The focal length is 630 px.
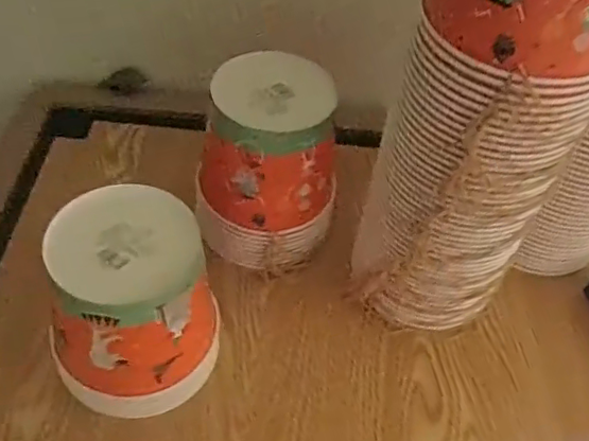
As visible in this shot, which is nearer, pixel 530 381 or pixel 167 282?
pixel 167 282

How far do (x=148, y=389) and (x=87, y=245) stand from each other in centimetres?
14.9

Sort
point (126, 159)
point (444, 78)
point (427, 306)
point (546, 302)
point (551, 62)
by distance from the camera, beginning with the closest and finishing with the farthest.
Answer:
point (551, 62) < point (444, 78) < point (427, 306) < point (546, 302) < point (126, 159)

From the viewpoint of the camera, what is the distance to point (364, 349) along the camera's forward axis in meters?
0.683

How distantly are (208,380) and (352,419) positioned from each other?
5.86 inches

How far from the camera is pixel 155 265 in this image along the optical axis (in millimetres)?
527

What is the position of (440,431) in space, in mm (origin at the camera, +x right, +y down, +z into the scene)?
(145, 210, 630)

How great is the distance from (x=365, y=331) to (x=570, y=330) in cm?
23.4

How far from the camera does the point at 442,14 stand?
1.566ft

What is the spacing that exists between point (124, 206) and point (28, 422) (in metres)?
0.229

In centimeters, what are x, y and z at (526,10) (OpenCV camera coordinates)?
(15.5, -14.1, 42.6)

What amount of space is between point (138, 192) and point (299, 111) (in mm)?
191

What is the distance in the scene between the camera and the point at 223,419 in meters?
0.610

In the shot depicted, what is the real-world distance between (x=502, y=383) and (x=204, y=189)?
0.384m

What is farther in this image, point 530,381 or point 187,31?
point 187,31

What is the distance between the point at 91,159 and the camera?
2.667 feet

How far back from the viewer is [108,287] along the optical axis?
506mm

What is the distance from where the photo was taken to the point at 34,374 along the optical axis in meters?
0.622

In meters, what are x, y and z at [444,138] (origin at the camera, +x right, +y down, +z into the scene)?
(0.124, -0.068, 0.529)

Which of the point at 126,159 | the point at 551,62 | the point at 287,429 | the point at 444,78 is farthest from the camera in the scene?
the point at 126,159

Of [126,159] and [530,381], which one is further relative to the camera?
[126,159]

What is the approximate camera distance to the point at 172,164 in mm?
822

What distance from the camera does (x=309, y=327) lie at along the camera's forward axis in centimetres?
69.4
